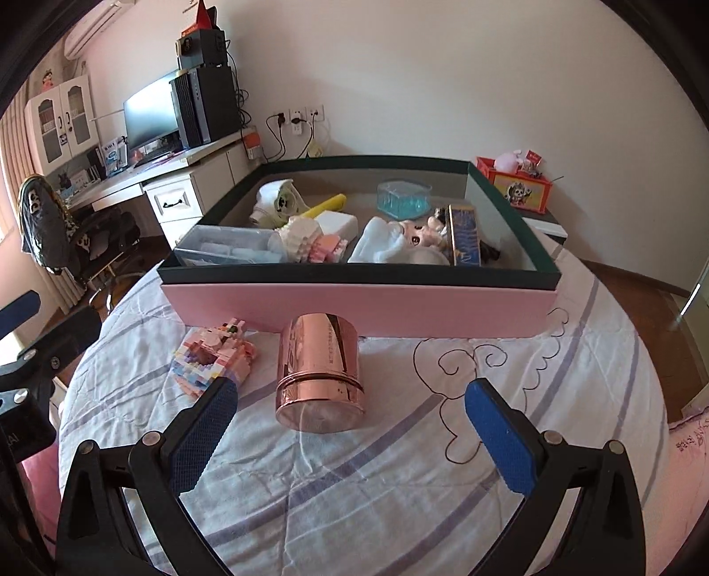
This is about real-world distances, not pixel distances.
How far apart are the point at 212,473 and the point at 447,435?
132mm

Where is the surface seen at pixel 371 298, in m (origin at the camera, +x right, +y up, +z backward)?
(0.013, 0.003, -0.159)

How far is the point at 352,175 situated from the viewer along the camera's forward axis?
326 mm

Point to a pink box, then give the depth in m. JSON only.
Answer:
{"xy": [359, 310], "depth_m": 0.167}

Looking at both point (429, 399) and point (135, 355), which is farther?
point (135, 355)

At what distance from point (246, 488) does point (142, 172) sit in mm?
1315

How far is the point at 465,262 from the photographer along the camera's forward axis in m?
0.171

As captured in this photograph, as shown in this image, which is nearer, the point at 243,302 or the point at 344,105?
the point at 243,302

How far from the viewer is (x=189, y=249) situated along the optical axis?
0.183m

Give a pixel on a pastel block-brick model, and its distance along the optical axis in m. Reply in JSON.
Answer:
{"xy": [212, 356], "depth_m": 0.153}

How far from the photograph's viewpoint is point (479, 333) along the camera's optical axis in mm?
172

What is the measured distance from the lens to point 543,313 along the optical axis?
15.3cm

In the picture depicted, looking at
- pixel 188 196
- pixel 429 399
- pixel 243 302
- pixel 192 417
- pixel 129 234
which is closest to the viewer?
pixel 192 417

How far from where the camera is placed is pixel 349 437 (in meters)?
0.136

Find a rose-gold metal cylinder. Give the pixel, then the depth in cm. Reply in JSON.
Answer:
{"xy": [320, 374], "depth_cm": 12.2}

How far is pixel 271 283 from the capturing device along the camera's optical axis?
0.159 meters

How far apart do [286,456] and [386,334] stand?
9.9 centimetres

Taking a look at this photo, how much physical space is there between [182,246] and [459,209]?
0.207m

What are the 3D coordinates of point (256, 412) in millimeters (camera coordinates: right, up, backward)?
(-55, -65, -146)

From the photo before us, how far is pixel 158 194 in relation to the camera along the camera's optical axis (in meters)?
0.866
